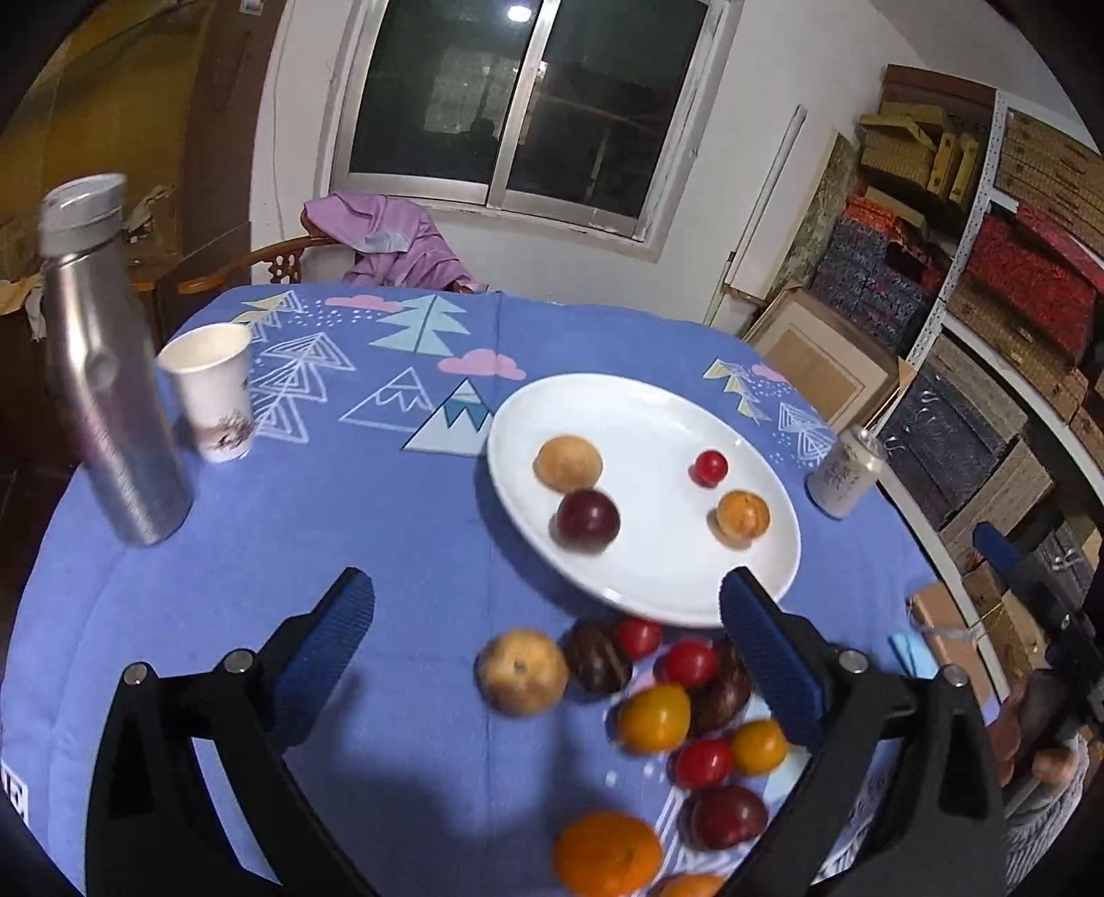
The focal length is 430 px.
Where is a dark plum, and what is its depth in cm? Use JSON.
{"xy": [588, 520], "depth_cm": 25.0}
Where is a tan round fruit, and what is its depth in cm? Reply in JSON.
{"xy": [568, 461], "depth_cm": 29.4}
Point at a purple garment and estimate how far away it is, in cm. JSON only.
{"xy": [394, 241], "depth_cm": 88.6}
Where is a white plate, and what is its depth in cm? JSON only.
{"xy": [642, 580], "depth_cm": 26.2}
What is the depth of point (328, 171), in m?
1.005
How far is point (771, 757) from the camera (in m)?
0.159
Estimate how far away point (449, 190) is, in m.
1.194
